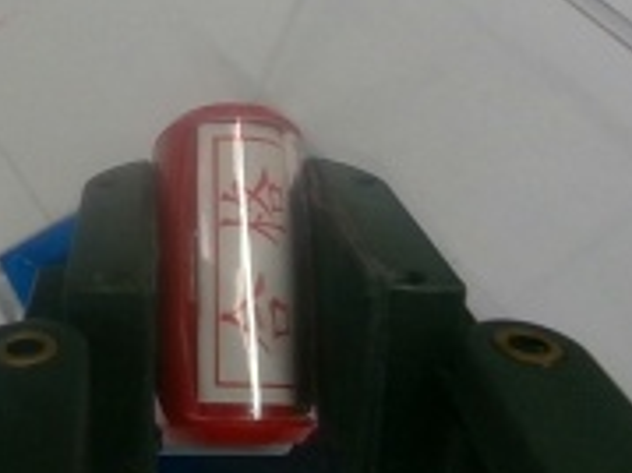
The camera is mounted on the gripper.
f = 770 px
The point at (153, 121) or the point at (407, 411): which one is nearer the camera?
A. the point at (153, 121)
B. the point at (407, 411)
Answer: B.
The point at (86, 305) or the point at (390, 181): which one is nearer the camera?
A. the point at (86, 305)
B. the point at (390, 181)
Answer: A.
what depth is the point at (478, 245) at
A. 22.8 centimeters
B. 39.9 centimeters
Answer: A.
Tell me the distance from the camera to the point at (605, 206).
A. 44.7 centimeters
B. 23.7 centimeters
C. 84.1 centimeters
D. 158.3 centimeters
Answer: B.
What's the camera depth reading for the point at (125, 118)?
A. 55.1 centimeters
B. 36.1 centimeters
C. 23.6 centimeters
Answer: C.
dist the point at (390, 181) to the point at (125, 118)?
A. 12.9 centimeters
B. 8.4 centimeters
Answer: B.
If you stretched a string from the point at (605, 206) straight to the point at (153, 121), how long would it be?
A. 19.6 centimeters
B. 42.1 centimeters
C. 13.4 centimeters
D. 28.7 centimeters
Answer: C.
